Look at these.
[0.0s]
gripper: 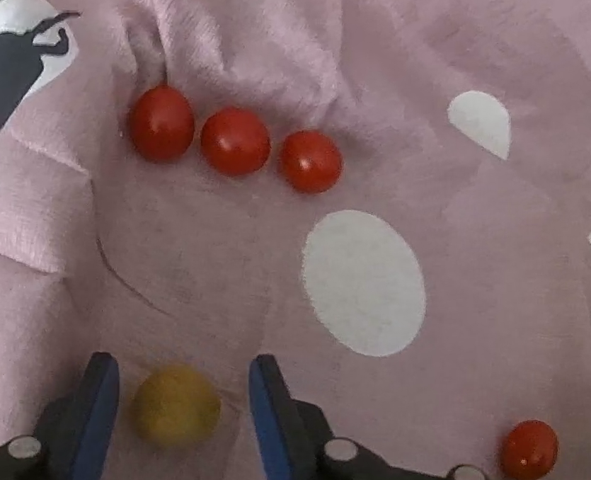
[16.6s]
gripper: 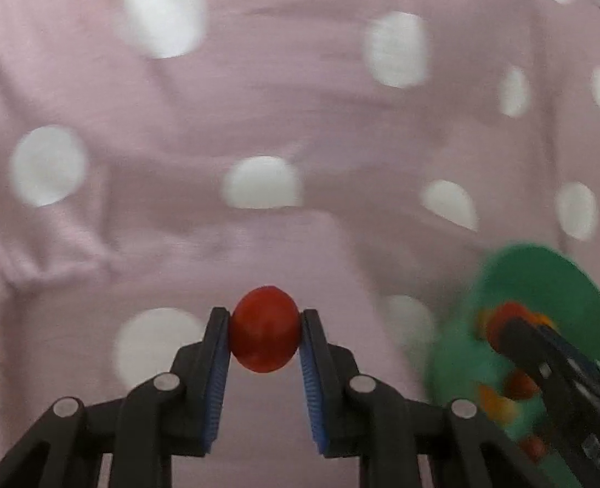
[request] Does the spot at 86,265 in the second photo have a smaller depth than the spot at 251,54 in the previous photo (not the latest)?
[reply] No
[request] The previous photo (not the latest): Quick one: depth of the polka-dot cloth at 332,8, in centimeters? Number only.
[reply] 20.5
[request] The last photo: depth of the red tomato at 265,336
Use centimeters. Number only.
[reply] 10.8
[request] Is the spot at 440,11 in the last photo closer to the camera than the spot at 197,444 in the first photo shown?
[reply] No
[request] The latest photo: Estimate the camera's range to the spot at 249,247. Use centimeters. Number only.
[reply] 25.5
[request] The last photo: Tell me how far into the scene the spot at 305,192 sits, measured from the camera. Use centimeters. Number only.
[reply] 31.6
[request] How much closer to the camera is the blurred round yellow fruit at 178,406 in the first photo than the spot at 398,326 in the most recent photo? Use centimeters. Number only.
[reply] 11.2
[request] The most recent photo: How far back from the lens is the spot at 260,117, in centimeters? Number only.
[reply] 26.4
